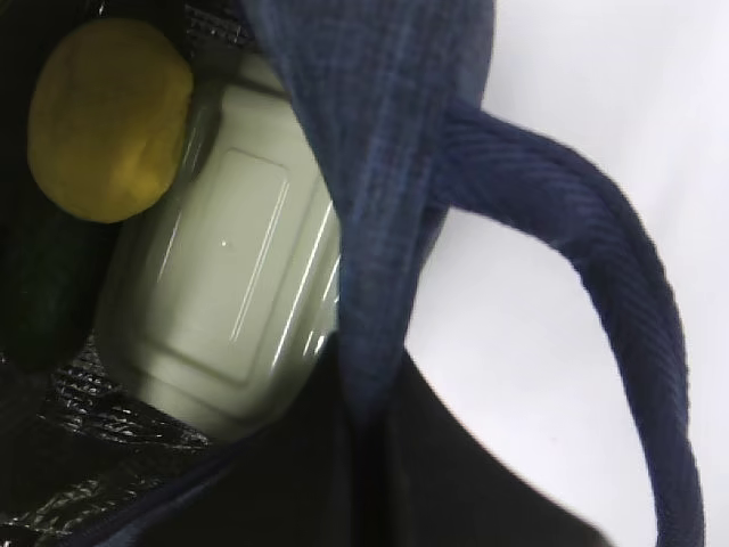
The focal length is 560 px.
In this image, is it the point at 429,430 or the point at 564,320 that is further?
the point at 564,320

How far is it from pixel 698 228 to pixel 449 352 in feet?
0.47

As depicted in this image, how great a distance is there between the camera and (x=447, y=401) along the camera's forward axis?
1.010 ft

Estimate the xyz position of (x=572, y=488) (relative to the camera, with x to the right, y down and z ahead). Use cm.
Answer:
(11.3, 13.0, 31.1)

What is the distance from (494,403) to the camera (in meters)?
0.31

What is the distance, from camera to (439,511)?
61 mm

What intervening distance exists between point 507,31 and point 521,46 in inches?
0.40

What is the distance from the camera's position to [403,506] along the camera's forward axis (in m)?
0.06

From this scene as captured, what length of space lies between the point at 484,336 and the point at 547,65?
0.471 ft

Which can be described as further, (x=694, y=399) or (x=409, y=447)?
(x=694, y=399)

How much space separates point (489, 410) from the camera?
30.8 cm

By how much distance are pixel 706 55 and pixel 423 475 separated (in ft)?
0.96

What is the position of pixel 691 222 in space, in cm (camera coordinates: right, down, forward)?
(16.7, -1.5, 29.0)

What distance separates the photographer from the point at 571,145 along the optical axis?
11.31 inches

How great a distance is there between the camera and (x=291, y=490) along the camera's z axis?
6.6 centimetres

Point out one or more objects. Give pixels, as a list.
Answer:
- cucumber [41,291]
- lunch box [229,275]
- yellow lemon [107,120]

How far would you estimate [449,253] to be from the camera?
29.8 cm
